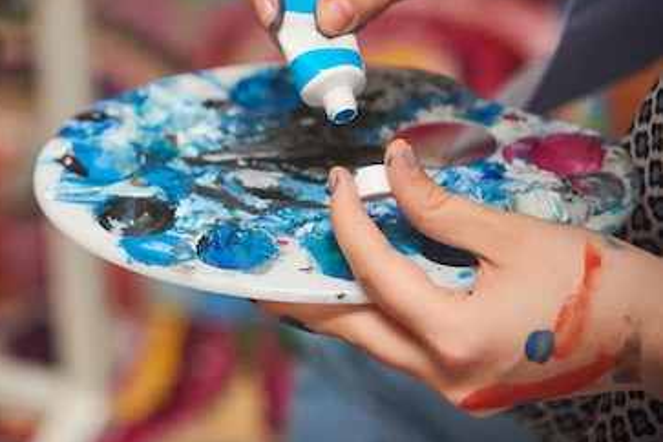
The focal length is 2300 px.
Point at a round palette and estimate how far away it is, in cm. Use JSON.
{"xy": [276, 163], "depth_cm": 103.9}
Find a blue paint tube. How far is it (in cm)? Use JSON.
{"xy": [304, 37], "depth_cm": 98.4}
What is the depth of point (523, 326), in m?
0.925
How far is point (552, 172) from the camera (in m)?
1.021
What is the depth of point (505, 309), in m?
0.924
